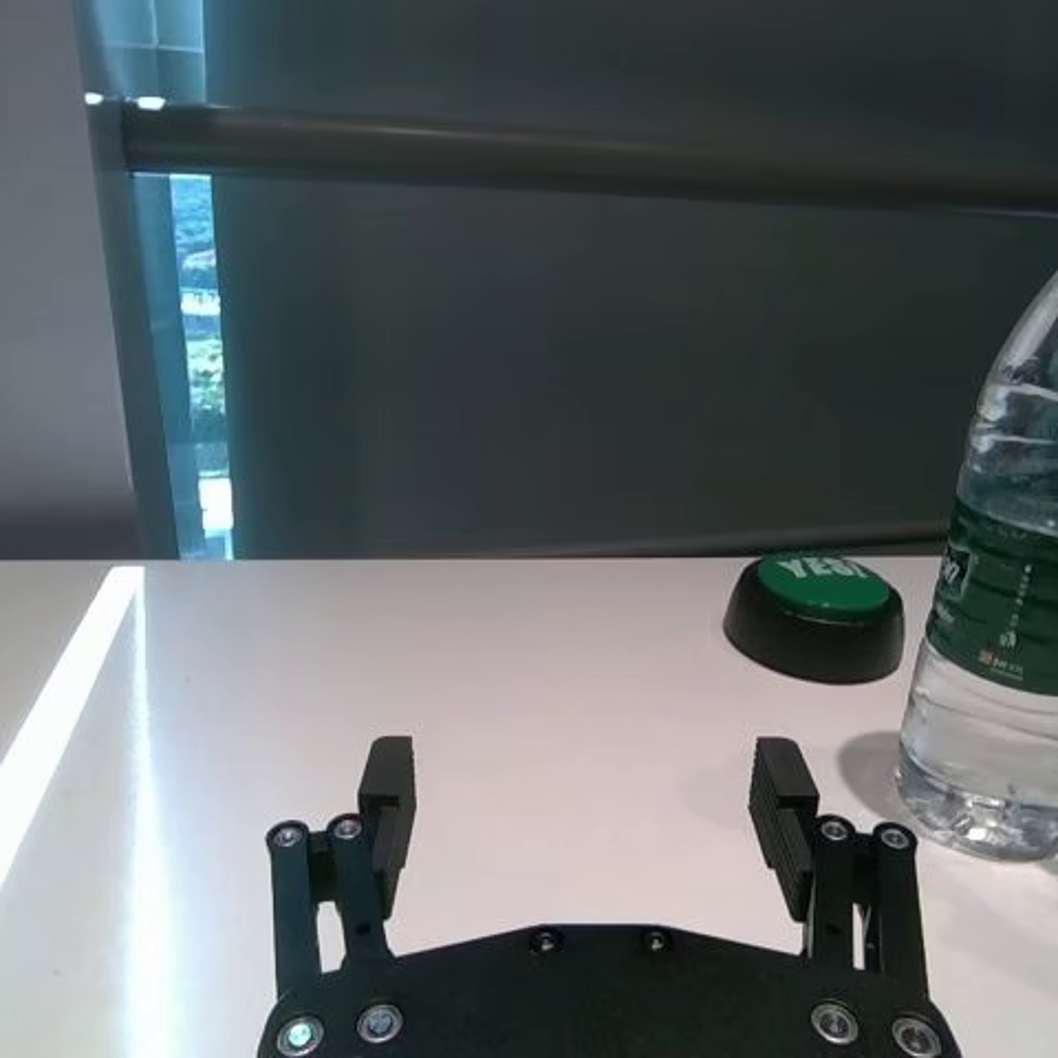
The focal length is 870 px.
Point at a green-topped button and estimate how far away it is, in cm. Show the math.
Location: (818, 618)
Edge pixels: (731, 600), (902, 634)
Span in pixels = √((902 − 731)² + (634 − 600)²) = 174 px
True span ≈ 8.1 cm
Depth = focal length × true span ÷ span in pixels = 870 × 8.1 ÷ 174 = 40.5 cm
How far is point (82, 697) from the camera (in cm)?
36.1
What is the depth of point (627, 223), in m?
0.922
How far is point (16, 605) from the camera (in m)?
0.430
